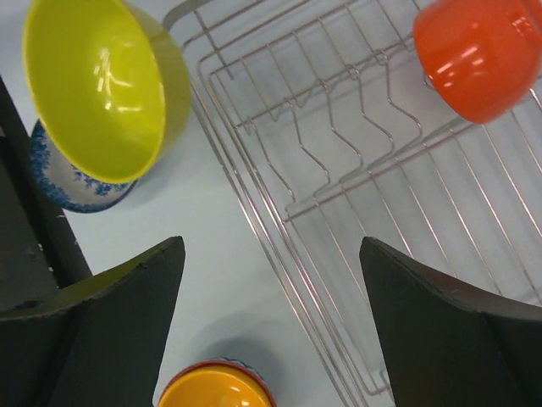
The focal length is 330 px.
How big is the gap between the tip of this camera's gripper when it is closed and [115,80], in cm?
18.2

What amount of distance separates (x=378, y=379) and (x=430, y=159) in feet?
0.786

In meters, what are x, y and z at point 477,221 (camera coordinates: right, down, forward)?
(0.216, 0.019, 0.345)

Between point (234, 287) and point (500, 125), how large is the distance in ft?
1.094

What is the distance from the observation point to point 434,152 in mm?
351

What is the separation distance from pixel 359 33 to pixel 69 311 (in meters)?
0.383

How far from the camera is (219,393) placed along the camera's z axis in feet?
1.018

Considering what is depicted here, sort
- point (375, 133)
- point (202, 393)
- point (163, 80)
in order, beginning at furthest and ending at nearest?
point (375, 133) → point (202, 393) → point (163, 80)

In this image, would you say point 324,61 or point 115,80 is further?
point 324,61

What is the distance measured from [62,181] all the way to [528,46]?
0.423 m

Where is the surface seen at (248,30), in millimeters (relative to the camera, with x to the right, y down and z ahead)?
(-27, -193, 367)

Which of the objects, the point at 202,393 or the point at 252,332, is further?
the point at 252,332

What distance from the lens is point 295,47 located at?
14.31 inches

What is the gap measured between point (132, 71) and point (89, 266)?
0.239 meters

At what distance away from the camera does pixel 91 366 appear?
7.6 cm

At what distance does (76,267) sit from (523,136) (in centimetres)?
51.2

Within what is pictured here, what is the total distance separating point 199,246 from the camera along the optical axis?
364 mm

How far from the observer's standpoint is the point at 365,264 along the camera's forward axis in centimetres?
14.7

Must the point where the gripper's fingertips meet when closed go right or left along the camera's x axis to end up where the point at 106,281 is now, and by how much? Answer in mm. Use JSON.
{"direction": "left", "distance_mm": 46}

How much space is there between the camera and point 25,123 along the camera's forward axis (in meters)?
0.380

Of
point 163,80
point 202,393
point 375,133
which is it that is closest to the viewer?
point 163,80

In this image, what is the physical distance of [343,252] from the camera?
354 millimetres

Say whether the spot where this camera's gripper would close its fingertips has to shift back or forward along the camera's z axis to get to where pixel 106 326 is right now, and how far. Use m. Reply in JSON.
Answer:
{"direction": "back", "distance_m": 0.067}

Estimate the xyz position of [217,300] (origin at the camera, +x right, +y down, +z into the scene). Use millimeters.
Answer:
(-61, 106, 361)

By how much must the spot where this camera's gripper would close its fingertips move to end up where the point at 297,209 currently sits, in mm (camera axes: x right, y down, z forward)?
(28, -11, 208)

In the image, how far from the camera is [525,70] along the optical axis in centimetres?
24.2

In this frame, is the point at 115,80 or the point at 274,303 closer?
the point at 115,80
